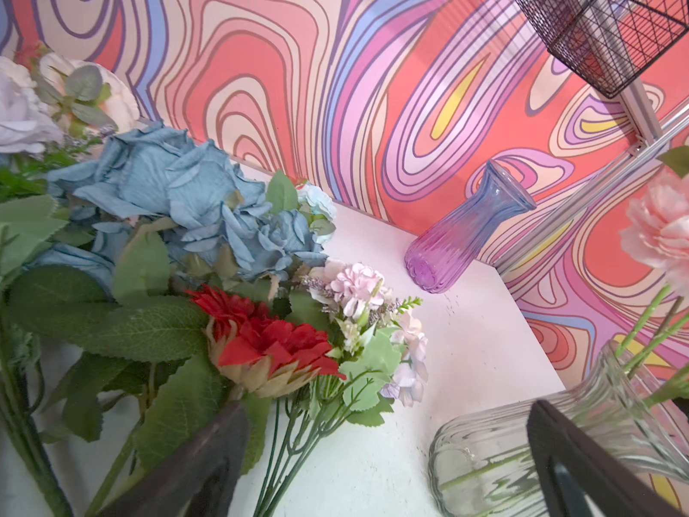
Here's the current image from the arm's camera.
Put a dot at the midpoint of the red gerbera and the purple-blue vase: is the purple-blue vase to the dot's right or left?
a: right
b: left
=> a
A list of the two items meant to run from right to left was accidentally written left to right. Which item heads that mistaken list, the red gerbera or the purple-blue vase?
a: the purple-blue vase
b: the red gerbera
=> b
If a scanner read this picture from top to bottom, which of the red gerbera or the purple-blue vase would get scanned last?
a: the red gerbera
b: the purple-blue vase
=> a
